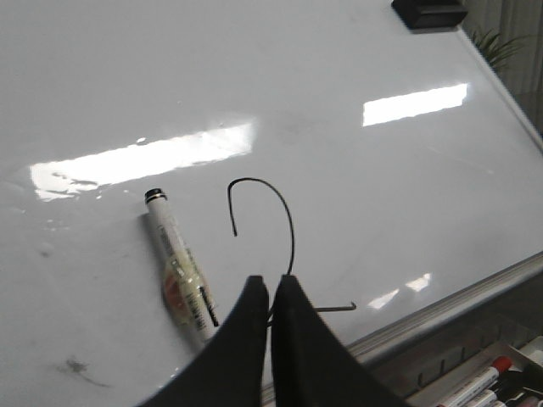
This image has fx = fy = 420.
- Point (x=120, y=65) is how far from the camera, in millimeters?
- Approximately 362 mm
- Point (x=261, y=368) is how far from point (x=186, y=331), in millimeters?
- Approximately 227 mm
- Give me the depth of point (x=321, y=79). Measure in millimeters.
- Approximately 458 mm
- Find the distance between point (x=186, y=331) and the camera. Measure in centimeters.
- Approximately 28.1 cm
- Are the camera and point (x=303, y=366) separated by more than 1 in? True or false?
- True
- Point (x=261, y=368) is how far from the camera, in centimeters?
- Approximately 7.1 cm
